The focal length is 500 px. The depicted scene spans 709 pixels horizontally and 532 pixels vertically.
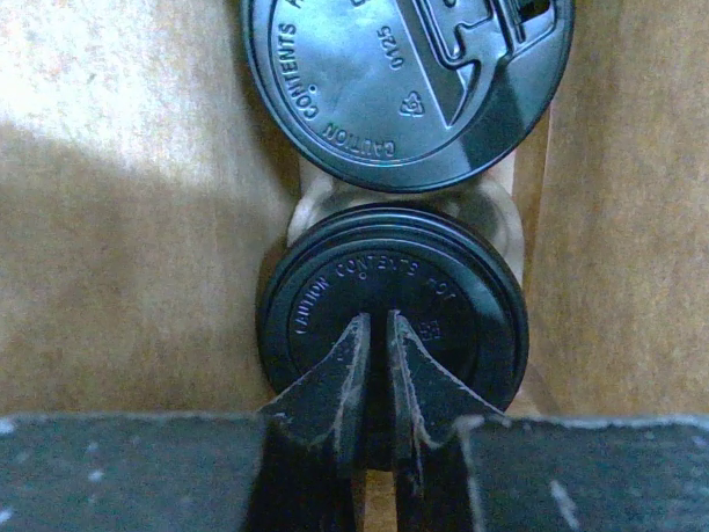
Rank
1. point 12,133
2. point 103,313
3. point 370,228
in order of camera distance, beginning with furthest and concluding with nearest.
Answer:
point 370,228 → point 103,313 → point 12,133

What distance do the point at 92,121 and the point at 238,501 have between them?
0.092 meters

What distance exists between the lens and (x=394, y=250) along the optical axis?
143mm

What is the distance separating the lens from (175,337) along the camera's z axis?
0.426 ft

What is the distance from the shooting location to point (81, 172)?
100 mm

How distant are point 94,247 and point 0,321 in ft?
0.077

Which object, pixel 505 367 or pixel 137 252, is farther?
pixel 505 367

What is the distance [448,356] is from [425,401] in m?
0.071

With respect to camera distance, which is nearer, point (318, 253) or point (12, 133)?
point (12, 133)

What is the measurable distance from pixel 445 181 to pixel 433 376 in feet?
0.228

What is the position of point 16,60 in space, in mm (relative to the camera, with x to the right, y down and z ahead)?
(-56, -34, 87)

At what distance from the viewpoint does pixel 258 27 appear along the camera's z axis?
0.453 ft

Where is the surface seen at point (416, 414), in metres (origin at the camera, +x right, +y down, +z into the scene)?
(0.010, 0.023, 0.076)

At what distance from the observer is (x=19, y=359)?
3.47 inches

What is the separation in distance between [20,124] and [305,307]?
86 mm

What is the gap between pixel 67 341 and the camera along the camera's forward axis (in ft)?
0.320

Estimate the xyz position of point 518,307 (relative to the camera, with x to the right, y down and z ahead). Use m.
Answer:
(0.048, 0.012, 0.145)

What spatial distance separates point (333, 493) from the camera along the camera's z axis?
0.214ft

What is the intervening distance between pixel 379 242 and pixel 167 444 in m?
0.112

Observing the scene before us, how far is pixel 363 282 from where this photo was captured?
147 mm

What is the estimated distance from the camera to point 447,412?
3.10 inches

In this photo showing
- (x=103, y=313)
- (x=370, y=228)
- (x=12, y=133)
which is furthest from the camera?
(x=370, y=228)

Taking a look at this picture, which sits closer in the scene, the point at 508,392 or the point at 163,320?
the point at 163,320
